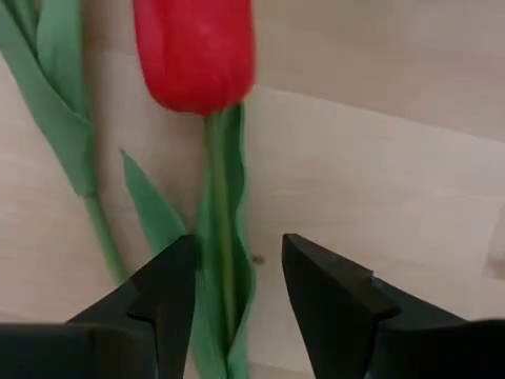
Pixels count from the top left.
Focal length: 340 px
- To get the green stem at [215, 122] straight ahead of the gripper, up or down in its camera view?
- up
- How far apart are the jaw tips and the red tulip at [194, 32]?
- 7 cm
